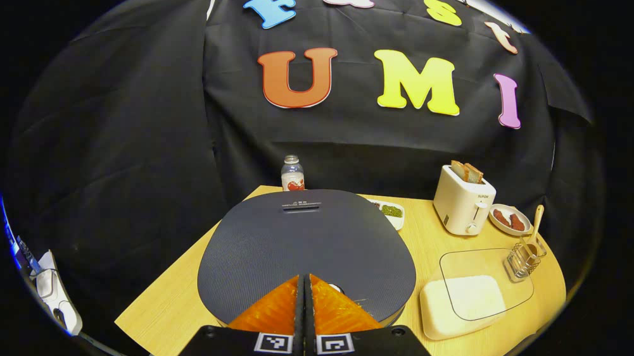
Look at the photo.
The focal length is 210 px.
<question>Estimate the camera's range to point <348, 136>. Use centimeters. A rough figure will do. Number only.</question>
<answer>77</answer>
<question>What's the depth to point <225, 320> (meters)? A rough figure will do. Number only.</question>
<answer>0.09</answer>
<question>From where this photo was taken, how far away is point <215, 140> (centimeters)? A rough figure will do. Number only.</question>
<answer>81</answer>
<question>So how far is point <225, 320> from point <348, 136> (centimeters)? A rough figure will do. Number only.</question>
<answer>76</answer>
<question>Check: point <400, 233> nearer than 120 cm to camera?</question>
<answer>Yes.</answer>
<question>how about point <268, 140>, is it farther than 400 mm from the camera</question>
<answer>Yes.</answer>
